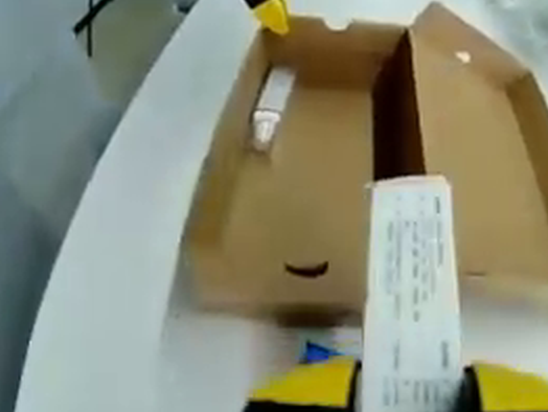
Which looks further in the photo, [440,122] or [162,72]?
[162,72]

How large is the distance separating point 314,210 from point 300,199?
0.056 ft

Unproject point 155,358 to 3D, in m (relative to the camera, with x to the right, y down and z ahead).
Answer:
(-0.092, 0.110, 0.304)

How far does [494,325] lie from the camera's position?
303 mm

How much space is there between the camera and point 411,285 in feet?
0.418

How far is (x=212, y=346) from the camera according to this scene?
0.310m

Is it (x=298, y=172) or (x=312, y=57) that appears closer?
(x=298, y=172)

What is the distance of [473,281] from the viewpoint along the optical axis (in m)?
0.240

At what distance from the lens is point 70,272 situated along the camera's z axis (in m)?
0.350

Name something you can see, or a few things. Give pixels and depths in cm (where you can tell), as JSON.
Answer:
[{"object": "flat pack", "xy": [413, 341], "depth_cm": 11.5}, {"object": "box", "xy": [385, 170]}]

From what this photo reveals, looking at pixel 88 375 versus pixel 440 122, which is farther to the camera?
pixel 440 122

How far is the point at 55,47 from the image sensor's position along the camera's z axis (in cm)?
38.5

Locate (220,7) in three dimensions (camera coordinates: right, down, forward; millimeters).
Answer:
(-98, -298, 636)

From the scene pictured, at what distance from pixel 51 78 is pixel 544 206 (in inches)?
19.09

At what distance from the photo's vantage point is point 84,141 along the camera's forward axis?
1.448ft

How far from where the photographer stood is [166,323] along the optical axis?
0.322m

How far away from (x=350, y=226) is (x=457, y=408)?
10.59 inches

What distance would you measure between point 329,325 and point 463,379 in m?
0.215
